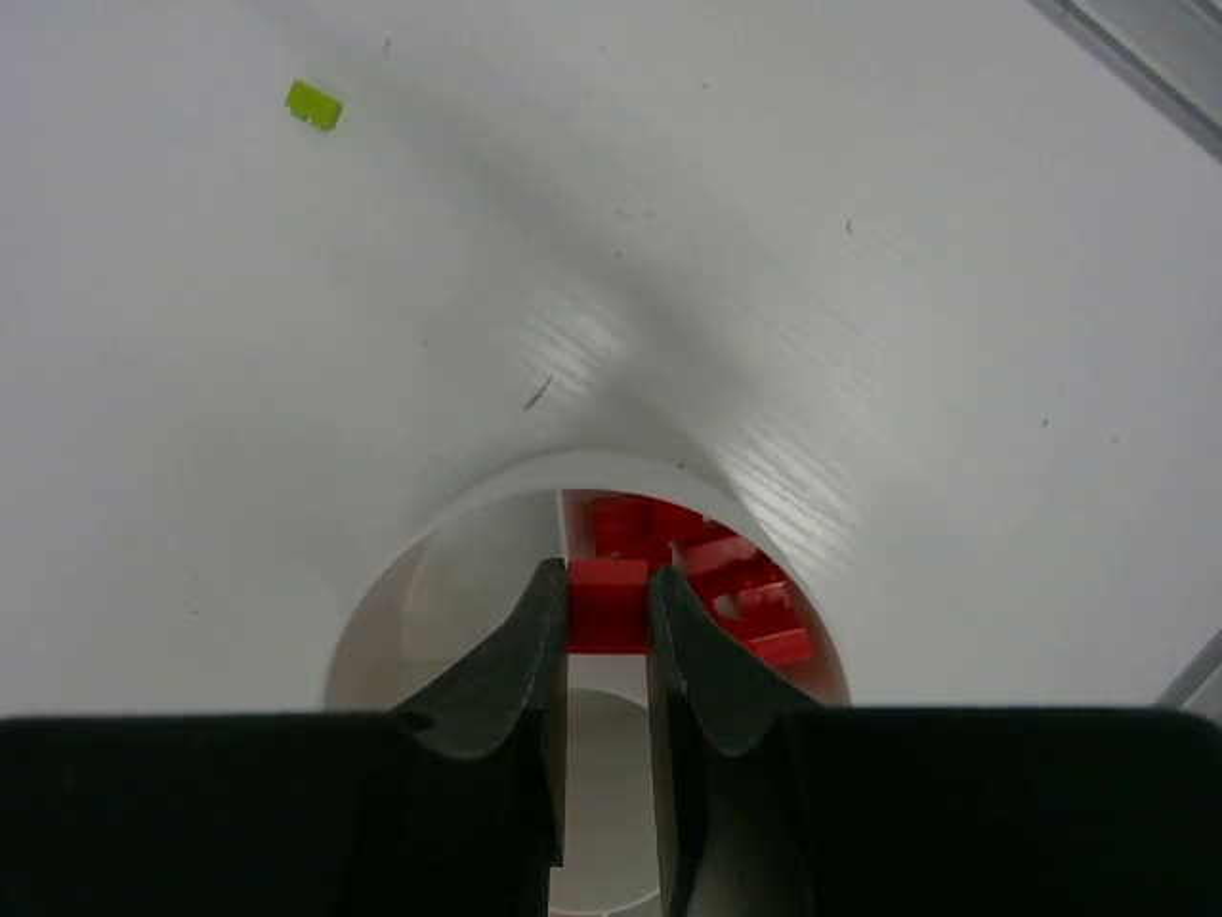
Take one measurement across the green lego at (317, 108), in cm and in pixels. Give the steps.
Actual span ≈ 1.9 cm
Edges: (288, 94), (338, 119)
Apparent span = √((338 − 288)² + (119 − 94)²) = 56 px
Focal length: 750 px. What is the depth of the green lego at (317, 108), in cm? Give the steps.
Depth = focal length × actual span / apparent span = 750 × 1.9 / 56 = 25.4 cm
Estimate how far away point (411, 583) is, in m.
0.272
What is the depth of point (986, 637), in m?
0.294
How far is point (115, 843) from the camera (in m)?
0.031
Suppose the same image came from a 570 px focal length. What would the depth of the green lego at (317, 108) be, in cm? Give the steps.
Depth = focal length × actual span / apparent span = 570 × 1.9 / 56 = 19.3 cm
